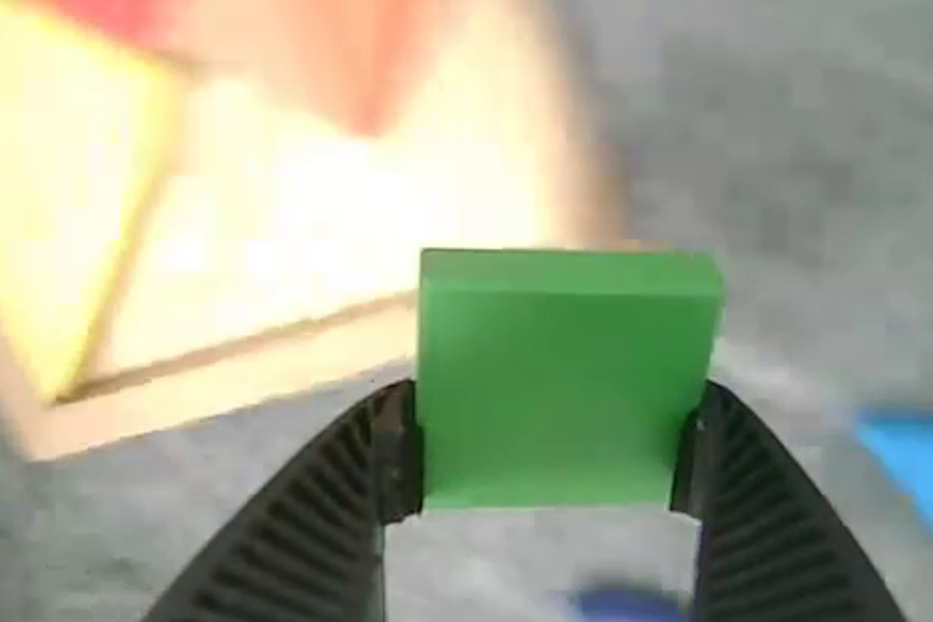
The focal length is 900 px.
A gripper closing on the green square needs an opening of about 37 millimetres.
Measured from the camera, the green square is 114 millimetres away.
